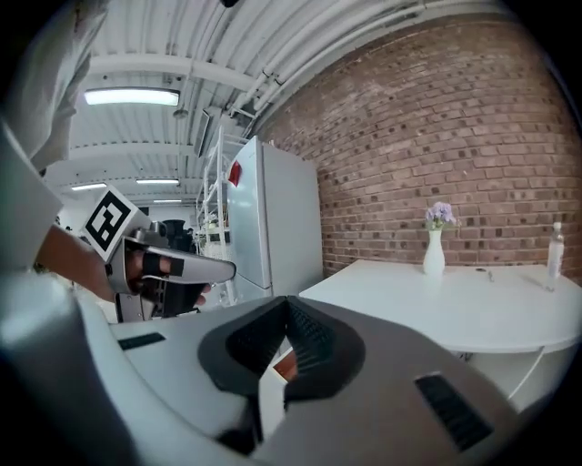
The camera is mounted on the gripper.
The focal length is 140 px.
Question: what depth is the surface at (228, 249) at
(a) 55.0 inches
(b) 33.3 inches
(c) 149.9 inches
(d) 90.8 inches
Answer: (a) 55.0 inches

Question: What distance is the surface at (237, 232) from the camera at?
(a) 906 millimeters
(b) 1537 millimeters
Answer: (a) 906 millimeters

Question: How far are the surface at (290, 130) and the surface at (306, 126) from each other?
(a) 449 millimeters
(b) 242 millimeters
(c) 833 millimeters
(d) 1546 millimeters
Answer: (b) 242 millimeters

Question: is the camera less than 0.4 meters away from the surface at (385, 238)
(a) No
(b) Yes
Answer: (a) No

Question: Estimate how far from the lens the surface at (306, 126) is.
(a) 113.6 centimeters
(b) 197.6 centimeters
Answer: (a) 113.6 centimeters

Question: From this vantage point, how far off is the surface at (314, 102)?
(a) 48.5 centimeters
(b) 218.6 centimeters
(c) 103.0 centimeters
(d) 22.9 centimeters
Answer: (c) 103.0 centimeters

